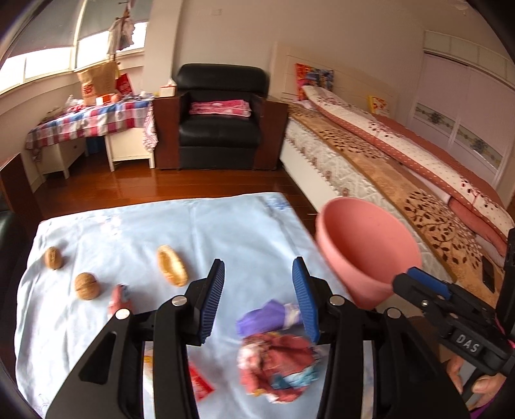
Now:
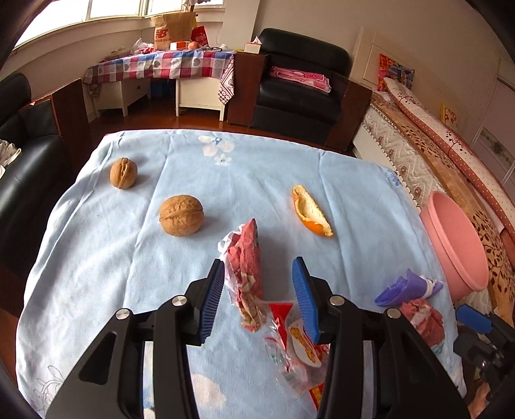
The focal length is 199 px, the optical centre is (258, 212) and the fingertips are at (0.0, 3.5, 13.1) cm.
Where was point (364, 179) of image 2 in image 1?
[239, 216]
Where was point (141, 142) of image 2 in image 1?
[62, 230]
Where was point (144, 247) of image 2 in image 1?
[73, 309]
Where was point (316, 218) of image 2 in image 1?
[175, 271]
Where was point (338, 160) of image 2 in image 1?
[210, 206]
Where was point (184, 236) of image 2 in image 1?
[91, 299]
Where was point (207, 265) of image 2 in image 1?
[106, 316]
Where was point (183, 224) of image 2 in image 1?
[86, 293]
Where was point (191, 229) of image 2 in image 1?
[92, 295]
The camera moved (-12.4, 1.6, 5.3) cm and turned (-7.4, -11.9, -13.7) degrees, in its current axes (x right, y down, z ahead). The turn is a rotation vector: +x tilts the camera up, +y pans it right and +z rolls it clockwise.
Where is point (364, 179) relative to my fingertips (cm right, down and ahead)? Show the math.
Match in image 1: (239, 216)
Lens distortion: too large to triangulate
Depth by eye: about 27.3 cm
Right of the camera: about 16.4 cm
Down from the camera: about -5.2 cm
Offset = (right, down, depth) - fingertips = (16.4, -5.2, 27.3) - (0.0, 3.5, 13.1) = (16.4, -8.7, 14.2) cm
If I closed now, would that point be between the fingertips? no
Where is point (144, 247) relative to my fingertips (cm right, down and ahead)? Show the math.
Match in image 1: (73, 309)
Lens distortion: too large to triangulate
Depth by eye: about 15.2 cm
Right of the camera: about -10.0 cm
Down from the camera: about 3.1 cm
Offset = (right, down, depth) - fingertips = (-10.0, 3.1, 15.2) - (0.0, 3.5, 13.1) = (-10.0, -0.4, 2.1) cm
If I closed now, would that point be between the fingertips? no
